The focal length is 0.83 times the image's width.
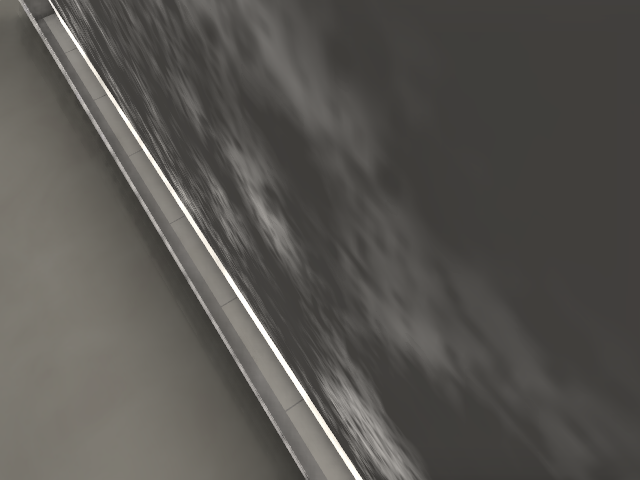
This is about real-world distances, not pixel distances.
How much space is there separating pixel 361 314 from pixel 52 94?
237.1 cm

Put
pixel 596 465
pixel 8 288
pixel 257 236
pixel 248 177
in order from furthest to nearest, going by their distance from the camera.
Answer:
pixel 8 288, pixel 257 236, pixel 248 177, pixel 596 465

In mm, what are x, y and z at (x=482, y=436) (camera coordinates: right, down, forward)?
(98, 119, 323)

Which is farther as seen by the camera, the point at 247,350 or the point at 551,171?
the point at 247,350

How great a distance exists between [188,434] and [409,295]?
1.37 meters

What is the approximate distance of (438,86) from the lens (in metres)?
0.18

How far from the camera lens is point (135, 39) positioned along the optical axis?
0.72 metres

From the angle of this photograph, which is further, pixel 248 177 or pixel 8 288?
pixel 8 288

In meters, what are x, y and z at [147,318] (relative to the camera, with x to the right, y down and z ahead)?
(-0.552, 0.251, 1.710)

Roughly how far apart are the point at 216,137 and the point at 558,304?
1.508 ft

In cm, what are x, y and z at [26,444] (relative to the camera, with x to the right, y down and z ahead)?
(-83.7, 58.3, 152.4)

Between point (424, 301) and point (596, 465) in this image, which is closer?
point (596, 465)

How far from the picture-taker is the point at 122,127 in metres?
2.19

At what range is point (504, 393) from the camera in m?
0.26

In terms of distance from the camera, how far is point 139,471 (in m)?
1.46

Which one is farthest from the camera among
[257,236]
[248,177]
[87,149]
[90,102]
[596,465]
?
[90,102]

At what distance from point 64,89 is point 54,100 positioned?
0.07m

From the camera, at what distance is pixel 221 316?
5.548 feet

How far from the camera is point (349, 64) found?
0.730ft

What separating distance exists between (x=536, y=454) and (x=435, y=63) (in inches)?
7.92

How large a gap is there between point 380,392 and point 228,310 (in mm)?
1231

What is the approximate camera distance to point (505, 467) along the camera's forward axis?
316 millimetres

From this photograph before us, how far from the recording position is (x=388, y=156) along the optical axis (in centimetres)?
23.6
